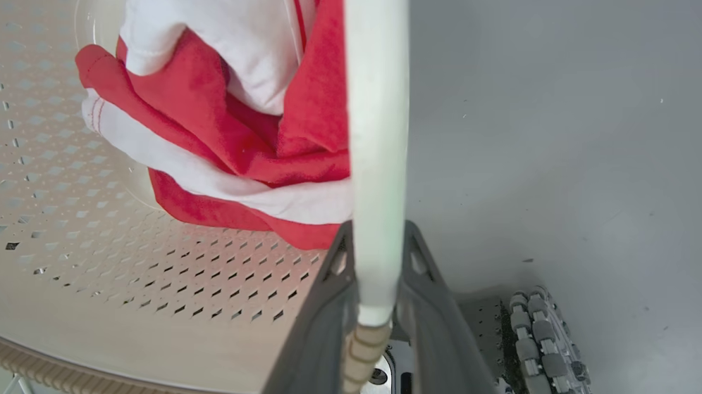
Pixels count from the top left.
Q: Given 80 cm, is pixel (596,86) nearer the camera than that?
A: Yes.
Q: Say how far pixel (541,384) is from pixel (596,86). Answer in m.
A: 0.301 m.
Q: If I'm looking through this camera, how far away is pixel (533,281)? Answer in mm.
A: 443 mm.
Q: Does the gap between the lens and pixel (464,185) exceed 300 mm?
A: Yes.
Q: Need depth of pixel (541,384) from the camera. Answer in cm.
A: 29.6 cm.
